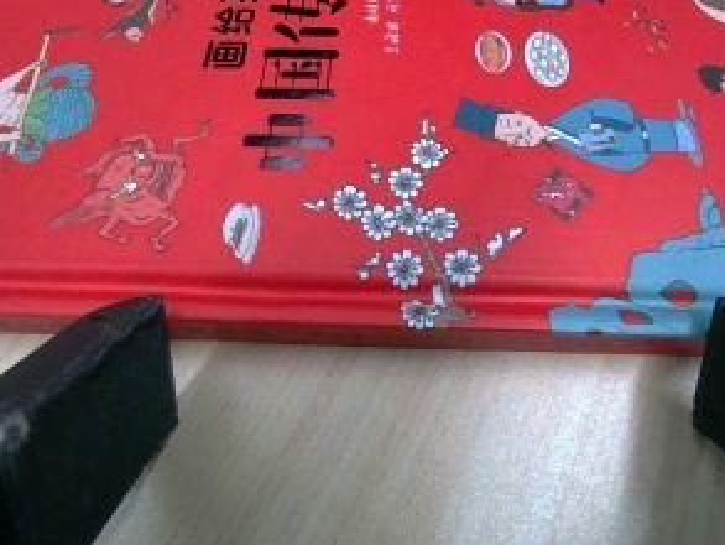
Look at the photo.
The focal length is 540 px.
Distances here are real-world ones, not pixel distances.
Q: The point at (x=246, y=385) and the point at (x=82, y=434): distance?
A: Straight line: 38 mm.
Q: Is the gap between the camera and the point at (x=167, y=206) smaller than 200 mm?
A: yes
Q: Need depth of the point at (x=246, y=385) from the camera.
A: I'd say 98 mm.
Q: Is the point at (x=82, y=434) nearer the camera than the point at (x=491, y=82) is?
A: yes
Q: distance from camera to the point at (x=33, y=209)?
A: Estimated at 97 mm.
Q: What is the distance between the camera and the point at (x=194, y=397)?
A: The point at (x=194, y=397) sits about 97 mm away.
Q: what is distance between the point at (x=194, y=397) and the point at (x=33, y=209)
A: I get 44 mm.
